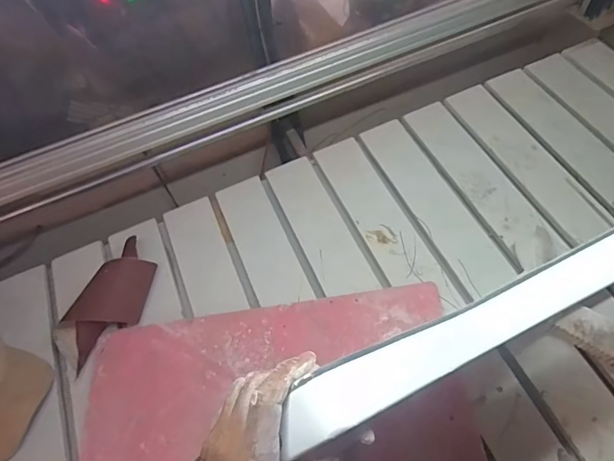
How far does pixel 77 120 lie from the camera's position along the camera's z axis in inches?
37.40

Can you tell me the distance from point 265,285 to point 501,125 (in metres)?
0.563

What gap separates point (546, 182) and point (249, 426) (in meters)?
0.704

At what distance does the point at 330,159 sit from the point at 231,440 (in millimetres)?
631

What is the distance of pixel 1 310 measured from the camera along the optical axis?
2.463 feet

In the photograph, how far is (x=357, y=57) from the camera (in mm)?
707

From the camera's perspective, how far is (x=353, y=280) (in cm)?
71.5

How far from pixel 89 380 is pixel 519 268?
688 millimetres

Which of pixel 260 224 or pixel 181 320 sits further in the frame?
pixel 260 224

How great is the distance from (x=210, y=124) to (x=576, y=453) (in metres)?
0.697

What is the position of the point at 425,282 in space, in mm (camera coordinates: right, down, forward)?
(190, 82, 686)

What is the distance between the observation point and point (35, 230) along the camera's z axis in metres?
0.930

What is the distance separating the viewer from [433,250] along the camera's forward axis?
732mm

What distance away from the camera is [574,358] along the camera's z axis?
610 mm

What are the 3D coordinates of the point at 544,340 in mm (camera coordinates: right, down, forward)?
(346, 159, 619)

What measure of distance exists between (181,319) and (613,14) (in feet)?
3.194

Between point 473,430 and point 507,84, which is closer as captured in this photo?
point 473,430

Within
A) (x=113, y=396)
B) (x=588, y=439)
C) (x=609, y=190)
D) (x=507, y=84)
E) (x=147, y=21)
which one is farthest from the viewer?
(x=147, y=21)

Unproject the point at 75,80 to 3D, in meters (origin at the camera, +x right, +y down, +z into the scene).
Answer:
(-0.496, -0.326, 0.941)

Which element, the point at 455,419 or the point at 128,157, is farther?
the point at 128,157

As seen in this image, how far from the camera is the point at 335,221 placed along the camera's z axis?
0.779m

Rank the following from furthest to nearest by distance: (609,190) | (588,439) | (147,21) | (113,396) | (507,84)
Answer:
1. (147,21)
2. (507,84)
3. (609,190)
4. (113,396)
5. (588,439)

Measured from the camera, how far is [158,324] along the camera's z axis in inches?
27.52
